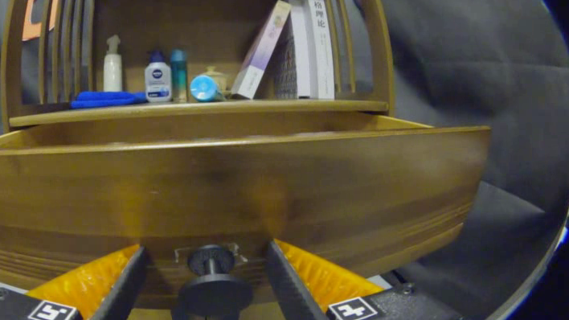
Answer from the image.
- Compute the depth of the folded blue cloth near <108, 100> in camera coordinates.
- 39.3 centimetres.
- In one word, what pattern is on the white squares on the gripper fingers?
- Checkered
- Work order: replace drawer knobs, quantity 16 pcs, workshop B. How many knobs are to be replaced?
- 16 pcs
- Seen from the camera, which is farther off, the white pump bottle near <113, 63> or the surface at <416, 106>?
- The surface at <416, 106>.
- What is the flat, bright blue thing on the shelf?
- A folded cloth
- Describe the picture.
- A gripper with orange fingers is in front of an open wooden drawer, below a shelf holding bottles, a blue cloth and books or boxes.
- Along the viewing direction, how far away is the wooden drawer near <198, 190>?
- 12.4 centimetres.
